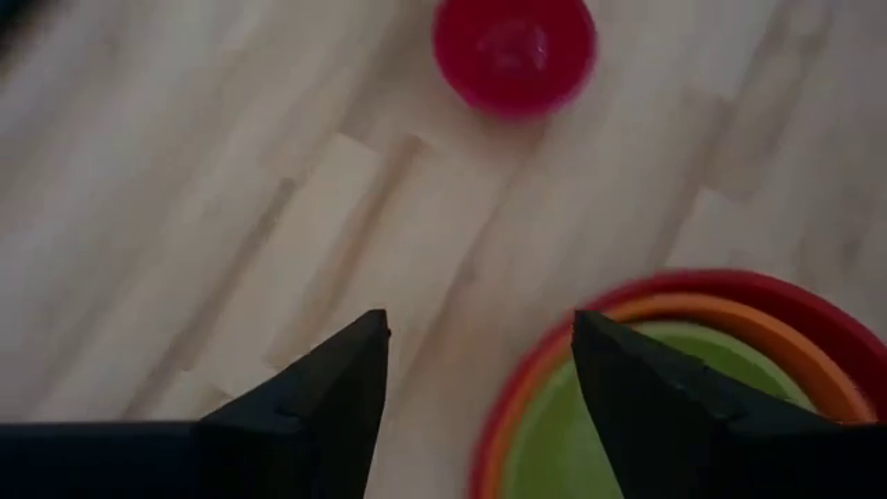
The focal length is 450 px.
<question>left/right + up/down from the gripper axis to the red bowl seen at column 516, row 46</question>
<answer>Right: 4.3 centimeters; up: 8.9 centimeters</answer>
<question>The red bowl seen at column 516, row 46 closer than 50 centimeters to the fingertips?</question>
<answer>Yes</answer>
